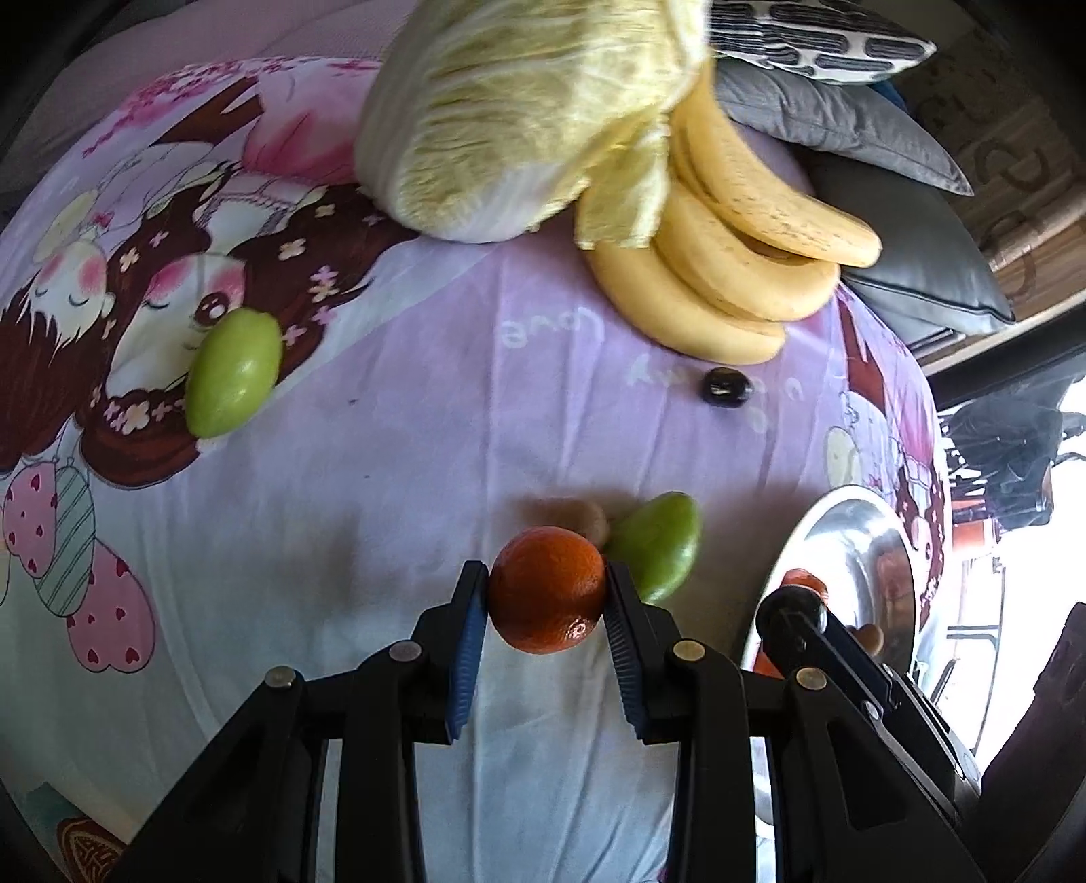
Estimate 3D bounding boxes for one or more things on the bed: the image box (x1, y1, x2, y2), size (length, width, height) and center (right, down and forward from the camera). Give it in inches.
green fruit: [185, 307, 283, 438]; [1.9, 1.3, 1.1]; [-4.6, -1.0, 5.0] in
dark round fruit: [700, 367, 753, 408]; [0.9, 0.7, 0.7]; [3.8, -1.2, 8.2] in

